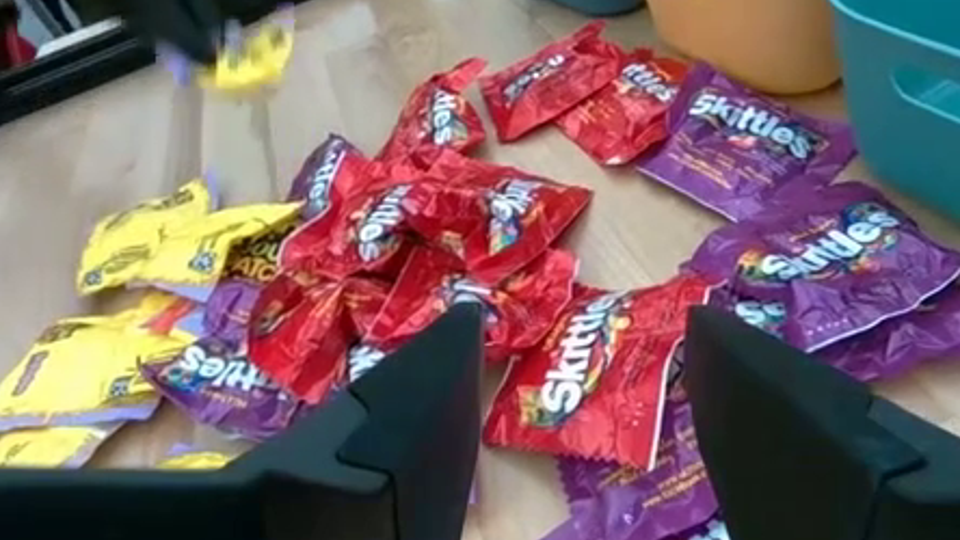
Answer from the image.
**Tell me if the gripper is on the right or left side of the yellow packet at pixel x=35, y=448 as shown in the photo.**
right

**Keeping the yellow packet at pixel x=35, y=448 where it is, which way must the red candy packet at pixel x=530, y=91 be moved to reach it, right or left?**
left

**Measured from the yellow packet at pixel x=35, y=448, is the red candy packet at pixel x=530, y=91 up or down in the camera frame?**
up

